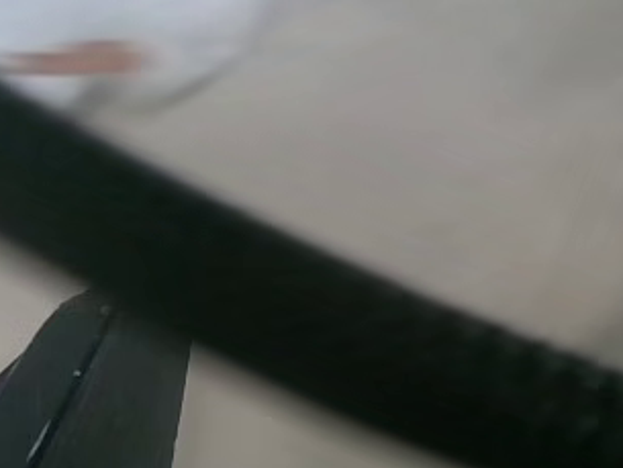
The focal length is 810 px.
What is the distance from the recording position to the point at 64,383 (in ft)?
0.235

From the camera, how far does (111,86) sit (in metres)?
0.160

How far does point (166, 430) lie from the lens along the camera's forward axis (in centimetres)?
9.9

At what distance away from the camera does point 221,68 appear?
164 mm

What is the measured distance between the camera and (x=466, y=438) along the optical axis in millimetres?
100

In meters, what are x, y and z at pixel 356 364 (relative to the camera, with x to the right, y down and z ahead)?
(0.006, 0.017, 0.104)

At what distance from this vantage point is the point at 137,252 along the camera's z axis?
4.15 inches

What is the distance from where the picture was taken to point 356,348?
104 millimetres

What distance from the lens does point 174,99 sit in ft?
0.521

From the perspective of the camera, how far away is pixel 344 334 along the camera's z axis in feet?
0.347

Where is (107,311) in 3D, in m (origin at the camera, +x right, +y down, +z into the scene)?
(-0.019, 0.007, 0.080)
